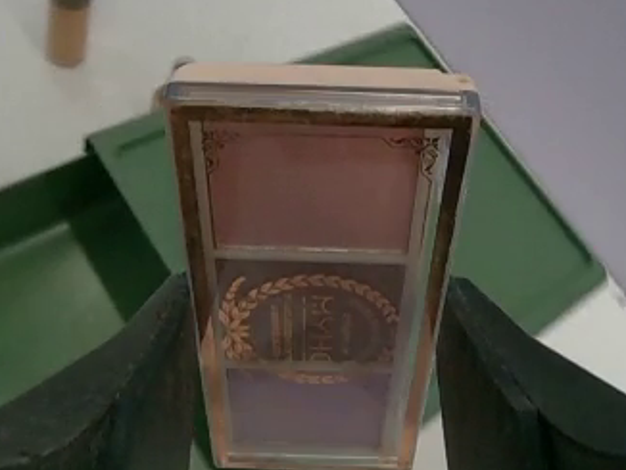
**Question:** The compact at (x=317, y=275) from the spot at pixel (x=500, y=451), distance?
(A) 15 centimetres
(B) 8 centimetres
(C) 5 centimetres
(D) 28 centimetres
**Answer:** (C) 5 centimetres

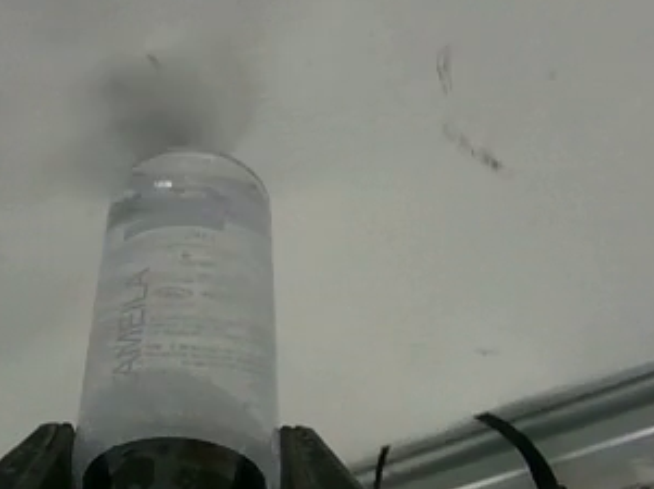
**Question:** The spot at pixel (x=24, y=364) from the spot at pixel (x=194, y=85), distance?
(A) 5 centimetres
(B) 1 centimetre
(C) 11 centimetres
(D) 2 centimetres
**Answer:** (C) 11 centimetres

